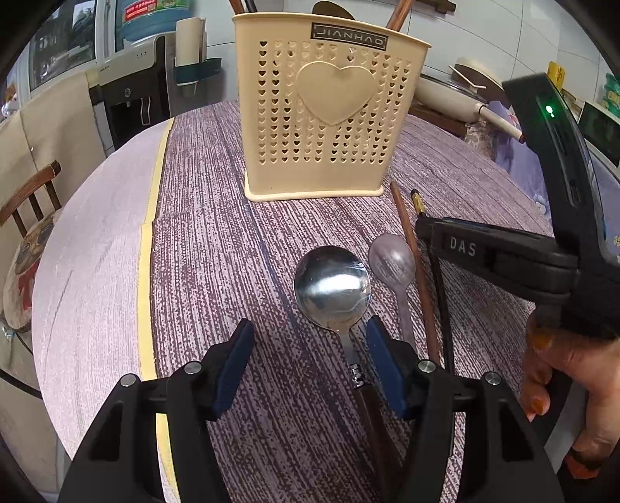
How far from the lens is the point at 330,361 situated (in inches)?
4.65

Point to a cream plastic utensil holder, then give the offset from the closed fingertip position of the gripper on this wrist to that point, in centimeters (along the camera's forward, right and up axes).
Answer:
(326, 116), offset (1.7, 1.1, 13.8)

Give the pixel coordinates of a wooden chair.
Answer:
(27, 201)

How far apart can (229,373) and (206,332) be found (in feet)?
0.171

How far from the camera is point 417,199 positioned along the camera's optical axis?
0.216 meters

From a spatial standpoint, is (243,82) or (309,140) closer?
(243,82)

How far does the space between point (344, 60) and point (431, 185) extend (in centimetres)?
18.9

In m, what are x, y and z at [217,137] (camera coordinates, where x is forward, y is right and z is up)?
(0.288, -0.133, 0.174)

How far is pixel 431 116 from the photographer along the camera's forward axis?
0.588 meters

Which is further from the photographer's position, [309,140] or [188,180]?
[188,180]

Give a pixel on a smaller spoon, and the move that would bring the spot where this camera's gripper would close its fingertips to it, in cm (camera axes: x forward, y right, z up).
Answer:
(391, 259), offset (2.4, 5.5, 3.5)

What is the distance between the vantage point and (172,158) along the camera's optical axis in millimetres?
246

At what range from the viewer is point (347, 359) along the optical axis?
11.9 cm

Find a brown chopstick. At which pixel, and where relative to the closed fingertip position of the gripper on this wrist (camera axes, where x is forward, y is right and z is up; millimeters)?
(421, 272), offset (28, 80, 26)

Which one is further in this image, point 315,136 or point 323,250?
point 315,136

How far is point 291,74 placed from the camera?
0.119 metres

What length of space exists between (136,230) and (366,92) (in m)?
0.214

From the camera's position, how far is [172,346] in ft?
0.368

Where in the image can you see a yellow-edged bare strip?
(97, 252)

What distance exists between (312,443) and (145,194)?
257 millimetres

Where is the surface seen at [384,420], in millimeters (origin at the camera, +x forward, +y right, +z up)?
(98, 38, -82)

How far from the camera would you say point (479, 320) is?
0.138 m

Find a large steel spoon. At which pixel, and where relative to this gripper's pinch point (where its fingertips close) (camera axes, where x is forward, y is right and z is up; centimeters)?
[332, 288], offset (-0.4, 1.2, 1.9)
